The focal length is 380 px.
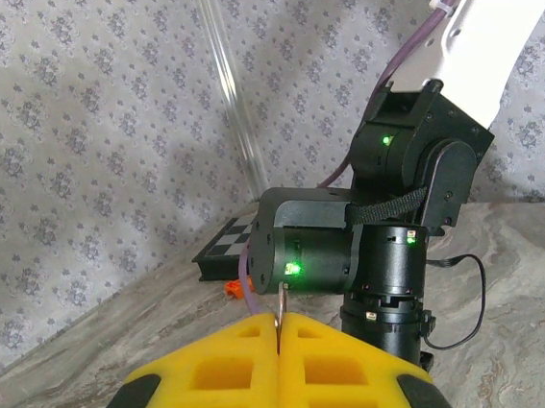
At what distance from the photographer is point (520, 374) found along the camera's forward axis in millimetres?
355

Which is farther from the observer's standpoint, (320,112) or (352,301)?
(320,112)

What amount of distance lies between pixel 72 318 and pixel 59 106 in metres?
0.390

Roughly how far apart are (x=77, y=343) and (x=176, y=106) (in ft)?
1.769

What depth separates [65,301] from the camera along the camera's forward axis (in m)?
0.683

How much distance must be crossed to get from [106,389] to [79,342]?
15.4 cm

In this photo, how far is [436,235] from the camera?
10.33 inches

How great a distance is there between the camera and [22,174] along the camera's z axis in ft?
2.069

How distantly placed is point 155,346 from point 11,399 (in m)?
0.202

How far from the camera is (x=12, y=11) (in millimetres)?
618

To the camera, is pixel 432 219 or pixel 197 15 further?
pixel 197 15

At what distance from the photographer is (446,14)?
0.816 ft

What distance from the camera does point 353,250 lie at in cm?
24.2

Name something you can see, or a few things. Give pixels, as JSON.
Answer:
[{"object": "thin metal key", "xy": [282, 303]}]

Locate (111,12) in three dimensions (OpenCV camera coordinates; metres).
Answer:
(-0.328, -0.392, 0.753)

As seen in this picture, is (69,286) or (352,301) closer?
(352,301)

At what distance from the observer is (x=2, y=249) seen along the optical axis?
23.93 inches

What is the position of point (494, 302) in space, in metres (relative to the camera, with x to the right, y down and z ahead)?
(0.265, 0.118, 0.449)
